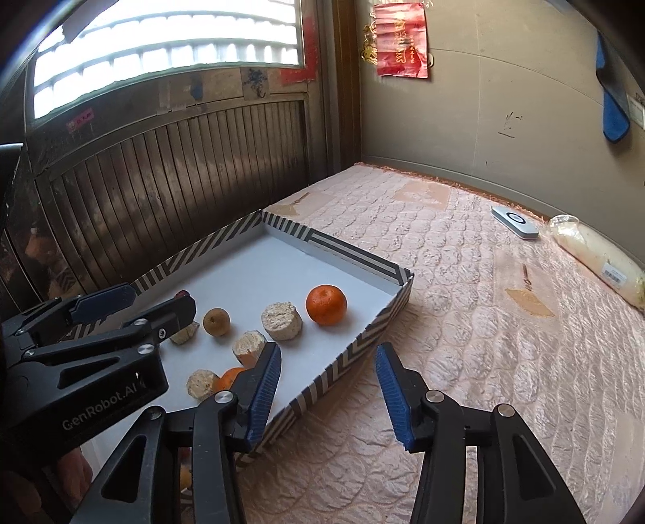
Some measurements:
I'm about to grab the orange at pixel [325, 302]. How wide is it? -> 3.4 cm
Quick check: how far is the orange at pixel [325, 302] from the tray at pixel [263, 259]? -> 12.9 cm
